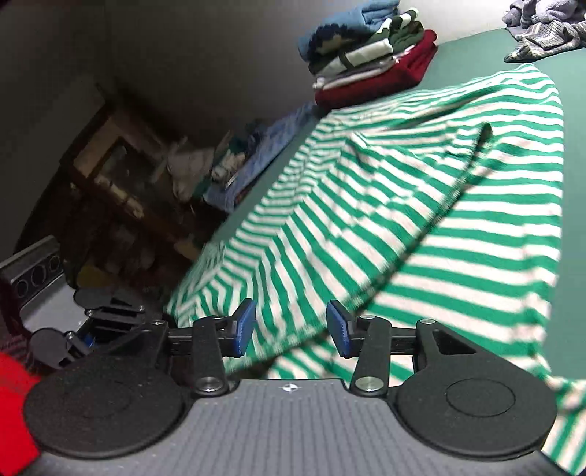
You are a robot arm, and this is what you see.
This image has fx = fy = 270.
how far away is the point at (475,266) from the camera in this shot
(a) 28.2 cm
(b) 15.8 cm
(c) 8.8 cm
b
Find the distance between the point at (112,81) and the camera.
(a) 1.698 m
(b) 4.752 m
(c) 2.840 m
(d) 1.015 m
a
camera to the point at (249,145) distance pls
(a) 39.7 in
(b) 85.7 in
a
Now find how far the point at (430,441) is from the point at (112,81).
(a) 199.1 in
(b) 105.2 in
b
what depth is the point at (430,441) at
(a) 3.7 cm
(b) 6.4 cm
a
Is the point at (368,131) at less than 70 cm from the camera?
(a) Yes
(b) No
a
